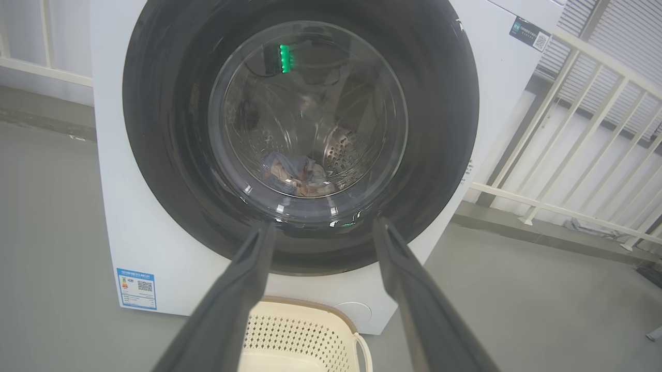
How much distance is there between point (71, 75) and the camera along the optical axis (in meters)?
0.865

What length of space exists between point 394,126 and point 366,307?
385mm

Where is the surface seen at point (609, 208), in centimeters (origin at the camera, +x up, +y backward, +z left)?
(-17.0, -142.0, -166.3)

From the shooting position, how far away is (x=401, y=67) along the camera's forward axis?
1.073 ft

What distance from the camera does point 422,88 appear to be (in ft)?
1.095

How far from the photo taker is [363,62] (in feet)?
1.108

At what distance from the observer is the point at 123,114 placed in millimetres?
301

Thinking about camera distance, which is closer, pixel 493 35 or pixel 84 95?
pixel 493 35

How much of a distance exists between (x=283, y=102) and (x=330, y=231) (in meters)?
0.220

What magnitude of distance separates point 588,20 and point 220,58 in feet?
5.058

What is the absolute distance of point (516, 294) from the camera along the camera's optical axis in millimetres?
914

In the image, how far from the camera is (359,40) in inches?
12.48

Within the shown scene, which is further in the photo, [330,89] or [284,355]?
[284,355]

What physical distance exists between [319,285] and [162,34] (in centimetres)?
46.3

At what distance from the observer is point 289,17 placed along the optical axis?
0.303 m

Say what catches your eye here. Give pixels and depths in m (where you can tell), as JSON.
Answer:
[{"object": "blue label", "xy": [136, 288], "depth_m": 0.459}, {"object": "drum", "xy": [343, 152]}]

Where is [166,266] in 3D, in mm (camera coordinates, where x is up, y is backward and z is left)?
(-155, -441, 295)

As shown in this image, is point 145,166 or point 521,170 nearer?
point 145,166
